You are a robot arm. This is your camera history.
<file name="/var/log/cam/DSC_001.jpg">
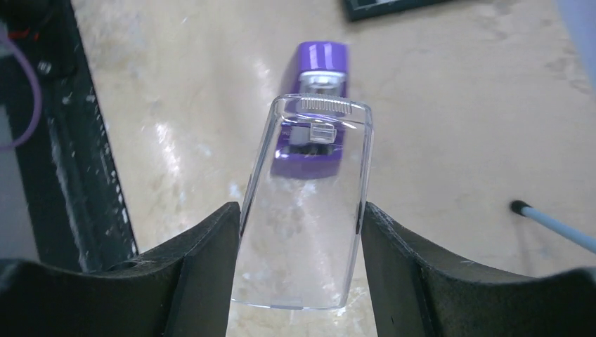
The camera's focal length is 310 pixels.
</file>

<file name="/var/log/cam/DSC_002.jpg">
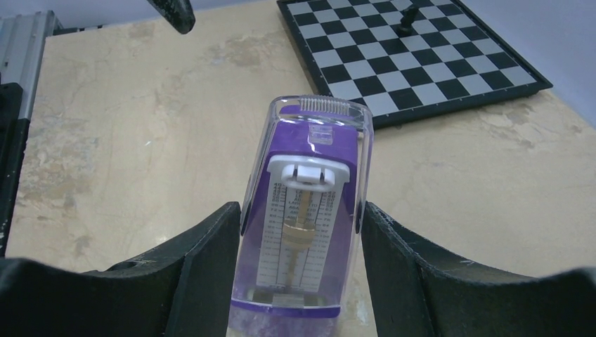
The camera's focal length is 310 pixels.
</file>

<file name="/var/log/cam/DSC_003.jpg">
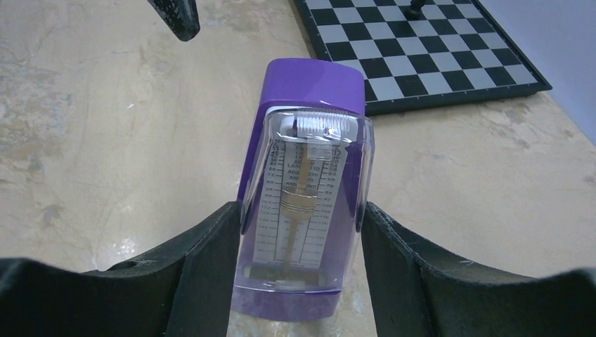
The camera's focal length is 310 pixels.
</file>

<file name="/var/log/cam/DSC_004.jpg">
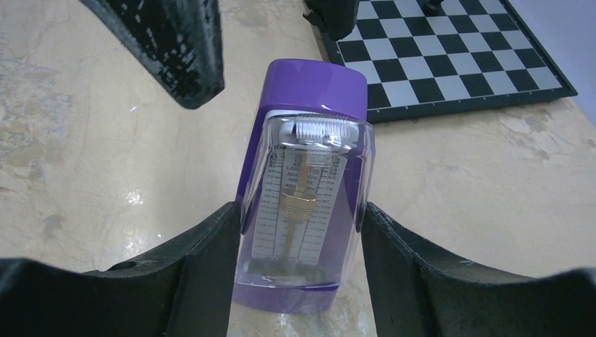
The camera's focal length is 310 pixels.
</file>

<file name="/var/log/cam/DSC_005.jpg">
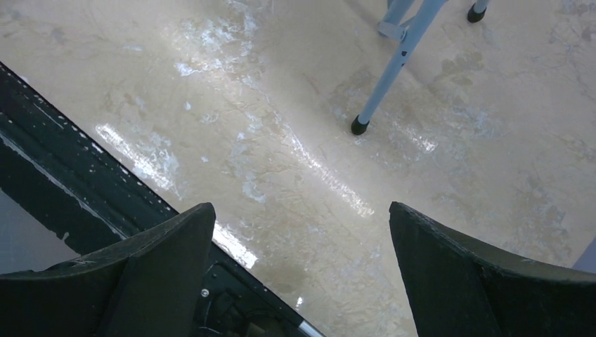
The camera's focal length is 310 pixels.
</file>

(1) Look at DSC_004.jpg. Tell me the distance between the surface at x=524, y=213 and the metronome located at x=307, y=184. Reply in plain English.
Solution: Somewhere around 32.8 centimeters.
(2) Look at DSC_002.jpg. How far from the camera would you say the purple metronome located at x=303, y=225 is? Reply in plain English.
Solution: Its depth is about 12.0 centimeters.
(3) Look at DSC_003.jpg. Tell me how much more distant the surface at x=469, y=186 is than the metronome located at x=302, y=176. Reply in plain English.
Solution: Depth difference is 23.3 centimeters.
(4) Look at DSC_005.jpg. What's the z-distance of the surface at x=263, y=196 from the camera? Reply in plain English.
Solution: Around 38.6 centimeters.
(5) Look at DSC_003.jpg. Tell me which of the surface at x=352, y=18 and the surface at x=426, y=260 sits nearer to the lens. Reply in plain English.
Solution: I'd say the surface at x=426, y=260.
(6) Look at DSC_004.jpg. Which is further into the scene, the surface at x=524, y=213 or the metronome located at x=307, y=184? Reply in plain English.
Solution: It would be the surface at x=524, y=213.
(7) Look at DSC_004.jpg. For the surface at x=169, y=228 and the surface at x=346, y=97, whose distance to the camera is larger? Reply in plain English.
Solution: Farther: the surface at x=169, y=228
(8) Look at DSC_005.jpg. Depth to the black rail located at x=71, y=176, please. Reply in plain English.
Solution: Approximately 36.9 centimeters.
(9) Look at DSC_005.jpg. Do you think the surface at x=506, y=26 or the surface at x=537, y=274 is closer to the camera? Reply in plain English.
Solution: The surface at x=537, y=274 is closest.
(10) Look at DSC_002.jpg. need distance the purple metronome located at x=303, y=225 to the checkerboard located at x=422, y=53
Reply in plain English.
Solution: About 42.5 centimeters apart.
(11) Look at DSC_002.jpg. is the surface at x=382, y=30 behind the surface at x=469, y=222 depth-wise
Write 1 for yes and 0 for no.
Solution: 1
